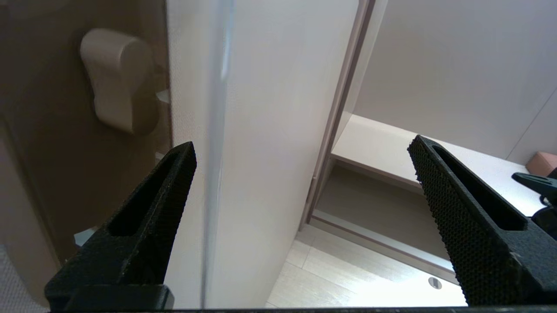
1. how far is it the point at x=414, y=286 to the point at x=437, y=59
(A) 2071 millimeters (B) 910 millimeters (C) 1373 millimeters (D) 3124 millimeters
(B) 910 millimeters
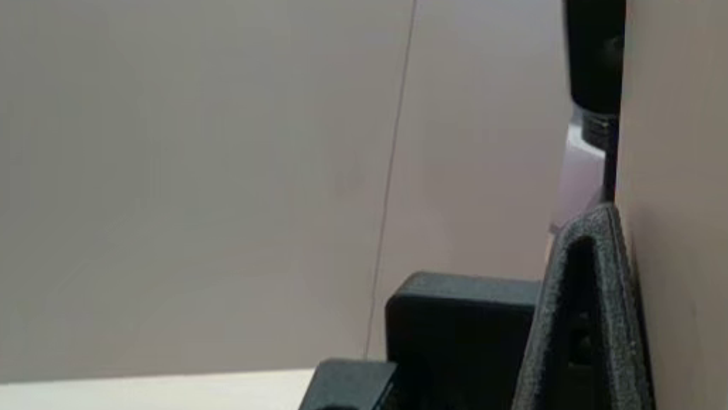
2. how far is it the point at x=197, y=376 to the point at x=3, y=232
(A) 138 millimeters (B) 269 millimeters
(B) 269 millimeters
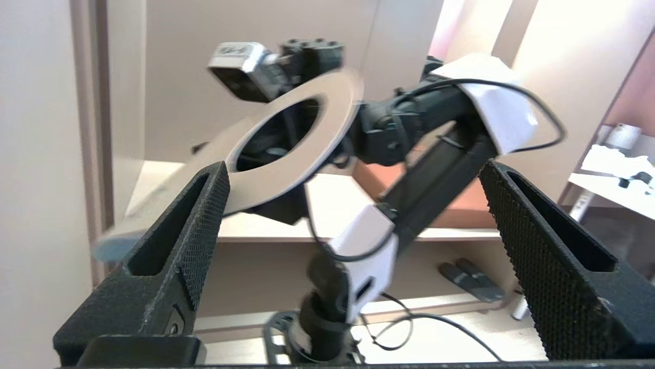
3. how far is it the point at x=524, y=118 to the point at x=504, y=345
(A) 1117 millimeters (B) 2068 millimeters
(A) 1117 millimeters
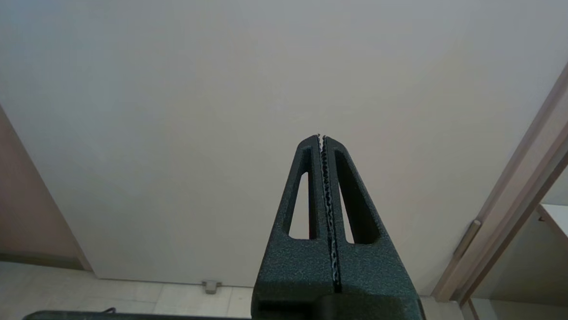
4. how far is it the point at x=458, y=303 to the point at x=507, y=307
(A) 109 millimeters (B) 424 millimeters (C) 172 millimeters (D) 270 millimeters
(A) 109 millimeters
